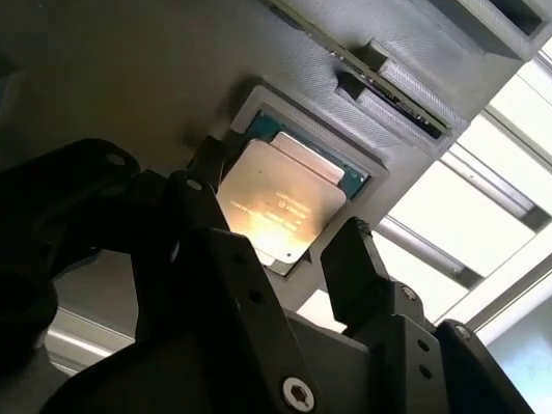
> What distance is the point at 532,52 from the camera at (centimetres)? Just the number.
12.0
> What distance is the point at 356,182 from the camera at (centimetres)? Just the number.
15.0
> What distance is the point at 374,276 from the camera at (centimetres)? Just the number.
12.7
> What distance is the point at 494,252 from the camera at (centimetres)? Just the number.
19.2
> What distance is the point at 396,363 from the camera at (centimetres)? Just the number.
8.3
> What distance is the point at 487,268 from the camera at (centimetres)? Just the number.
19.6
